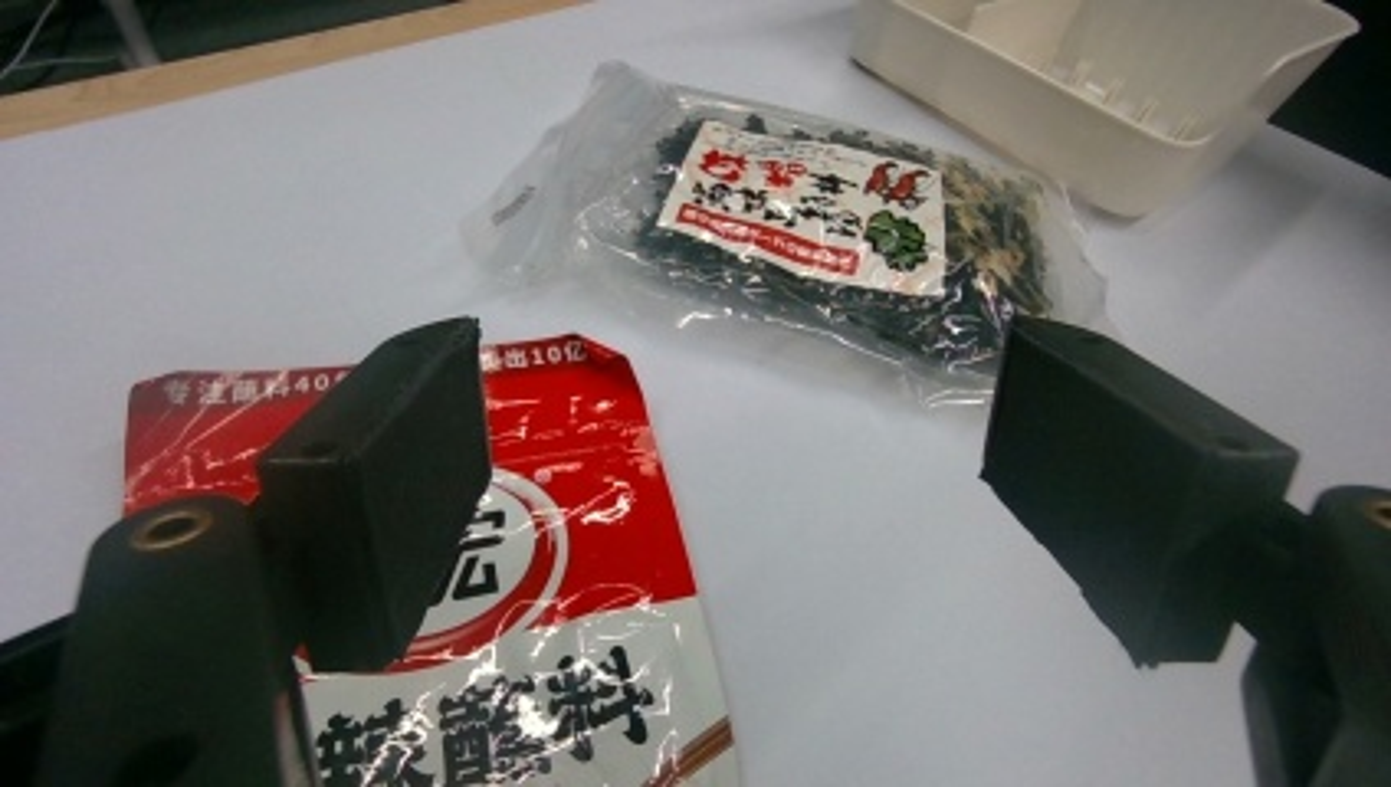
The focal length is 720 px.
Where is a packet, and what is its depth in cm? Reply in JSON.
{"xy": [739, 208], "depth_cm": 31.0}
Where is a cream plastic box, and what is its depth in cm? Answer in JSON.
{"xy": [1117, 90], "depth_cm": 46.1}
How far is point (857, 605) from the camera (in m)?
0.225
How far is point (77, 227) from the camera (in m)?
0.281
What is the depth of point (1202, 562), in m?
0.075
